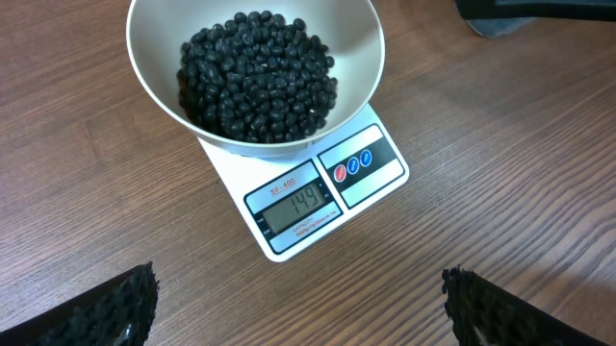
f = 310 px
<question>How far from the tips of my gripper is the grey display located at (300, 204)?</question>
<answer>0.170m</answer>
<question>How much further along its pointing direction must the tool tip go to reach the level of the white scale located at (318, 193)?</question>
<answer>0.163m</answer>
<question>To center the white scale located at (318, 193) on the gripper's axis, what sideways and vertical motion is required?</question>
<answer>right by 0.008m, then down by 0.062m</answer>
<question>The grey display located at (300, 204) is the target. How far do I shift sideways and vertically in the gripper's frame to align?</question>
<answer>left by 0.007m, then down by 0.067m</answer>
